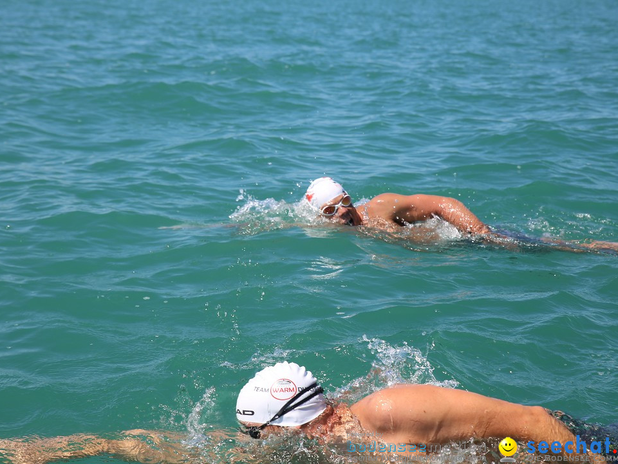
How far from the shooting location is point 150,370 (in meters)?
5.82

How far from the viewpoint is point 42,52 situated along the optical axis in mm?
18697

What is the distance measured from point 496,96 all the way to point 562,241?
27.7ft

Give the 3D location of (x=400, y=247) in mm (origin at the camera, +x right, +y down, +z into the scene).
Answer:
(1167, 194, 8266)

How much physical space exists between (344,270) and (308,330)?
1557mm

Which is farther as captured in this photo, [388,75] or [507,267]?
[388,75]

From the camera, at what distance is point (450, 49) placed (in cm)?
2116

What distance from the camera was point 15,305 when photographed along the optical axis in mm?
6939

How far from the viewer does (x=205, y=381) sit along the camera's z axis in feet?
18.6

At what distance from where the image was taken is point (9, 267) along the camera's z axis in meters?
7.76

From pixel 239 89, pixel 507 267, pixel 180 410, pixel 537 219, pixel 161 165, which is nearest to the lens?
pixel 180 410

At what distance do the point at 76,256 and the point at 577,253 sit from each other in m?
6.18

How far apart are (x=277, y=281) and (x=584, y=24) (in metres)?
24.6

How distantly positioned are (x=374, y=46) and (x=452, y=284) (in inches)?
632

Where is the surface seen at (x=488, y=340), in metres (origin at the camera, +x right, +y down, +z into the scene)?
(1.70, 1.03, 6.13)

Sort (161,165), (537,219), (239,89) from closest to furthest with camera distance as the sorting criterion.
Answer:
1. (537,219)
2. (161,165)
3. (239,89)

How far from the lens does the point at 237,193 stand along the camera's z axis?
10244 mm

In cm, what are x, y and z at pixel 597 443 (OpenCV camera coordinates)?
(191, 139, 428)

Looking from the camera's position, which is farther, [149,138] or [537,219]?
[149,138]

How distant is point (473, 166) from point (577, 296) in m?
4.60

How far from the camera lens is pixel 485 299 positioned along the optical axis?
6892mm

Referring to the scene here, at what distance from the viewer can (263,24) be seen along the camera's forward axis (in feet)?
83.4

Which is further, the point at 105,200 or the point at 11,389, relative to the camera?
the point at 105,200
